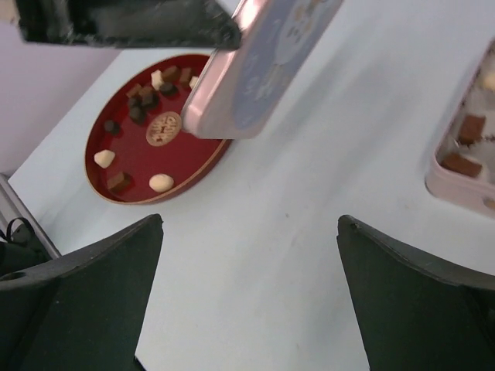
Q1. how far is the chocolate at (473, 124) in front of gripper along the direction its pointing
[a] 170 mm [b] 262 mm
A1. [a]

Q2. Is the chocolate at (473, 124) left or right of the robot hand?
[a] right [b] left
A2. [a]

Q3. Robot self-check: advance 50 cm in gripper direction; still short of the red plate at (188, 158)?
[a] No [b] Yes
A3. [a]

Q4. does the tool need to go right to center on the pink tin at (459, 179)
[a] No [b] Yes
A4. [b]

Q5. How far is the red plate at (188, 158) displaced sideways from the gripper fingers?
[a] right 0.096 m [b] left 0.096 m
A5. [b]

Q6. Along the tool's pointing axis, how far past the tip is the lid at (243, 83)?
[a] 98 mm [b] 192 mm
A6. [a]

